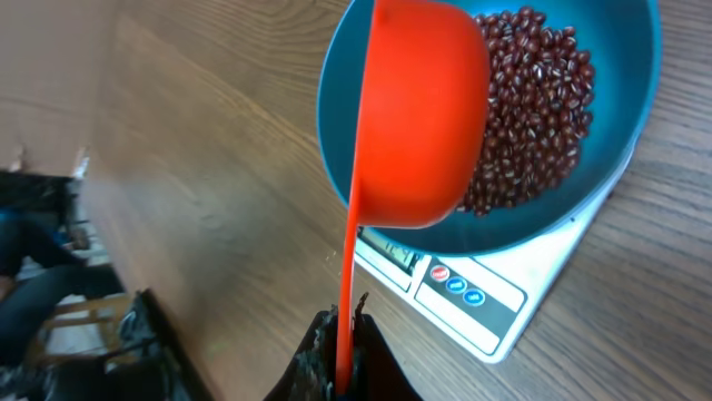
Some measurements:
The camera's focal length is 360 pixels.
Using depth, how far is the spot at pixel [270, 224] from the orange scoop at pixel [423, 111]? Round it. approx. 0.34 m
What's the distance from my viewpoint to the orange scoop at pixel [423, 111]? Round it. approx. 0.09 m
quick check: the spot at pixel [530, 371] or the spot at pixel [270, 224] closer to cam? the spot at pixel [530, 371]
